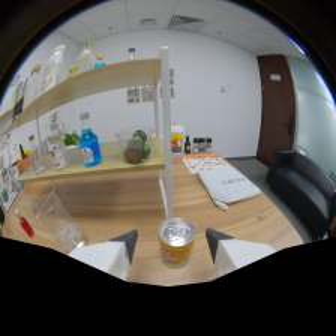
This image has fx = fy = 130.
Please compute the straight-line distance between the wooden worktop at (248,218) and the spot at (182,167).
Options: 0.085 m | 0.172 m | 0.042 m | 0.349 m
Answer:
0.349 m
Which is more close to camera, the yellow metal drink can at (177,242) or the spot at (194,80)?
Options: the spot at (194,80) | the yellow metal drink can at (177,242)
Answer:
the yellow metal drink can at (177,242)
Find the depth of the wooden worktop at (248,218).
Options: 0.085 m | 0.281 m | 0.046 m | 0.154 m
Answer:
0.281 m
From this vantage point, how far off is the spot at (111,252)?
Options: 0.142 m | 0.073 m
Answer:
0.073 m
